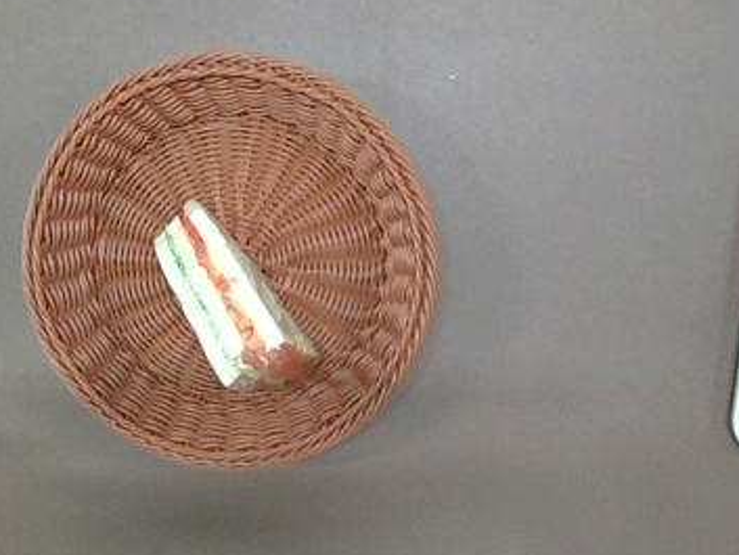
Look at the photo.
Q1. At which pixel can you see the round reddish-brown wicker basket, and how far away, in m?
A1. (109, 147), 0.58 meters

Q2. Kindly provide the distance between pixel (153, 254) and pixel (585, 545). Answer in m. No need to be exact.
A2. approx. 0.42 meters

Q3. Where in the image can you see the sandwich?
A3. (235, 300)

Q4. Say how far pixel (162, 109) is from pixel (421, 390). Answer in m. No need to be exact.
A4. approx. 0.29 meters

